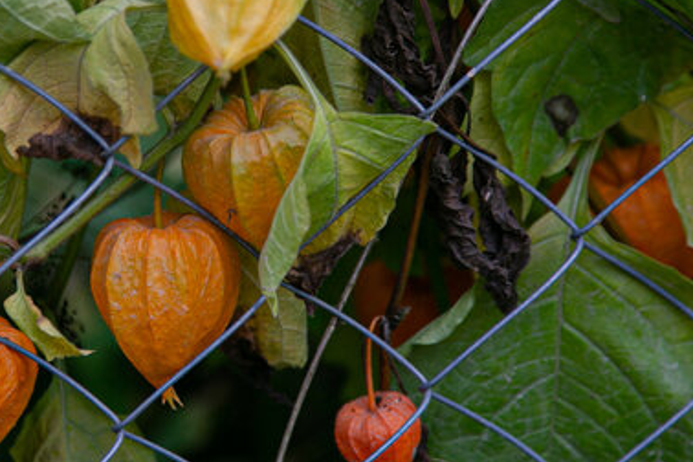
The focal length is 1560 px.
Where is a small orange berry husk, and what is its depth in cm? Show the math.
Position in the image: (164, 290)
Edges: (162, 213), (167, 404)
Span in pixels = √((167 − 162)² + (404 − 213)²) = 191 px
Physical span ≈ 5.4 cm
Depth = focal length × physical span ÷ span in pixels = 1560 × 5.4 ÷ 191 = 44.1 cm
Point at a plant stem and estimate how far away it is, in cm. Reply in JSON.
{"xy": [314, 369], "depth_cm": 47.3}
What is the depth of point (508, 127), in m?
0.499
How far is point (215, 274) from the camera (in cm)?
44.2
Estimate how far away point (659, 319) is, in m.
0.515
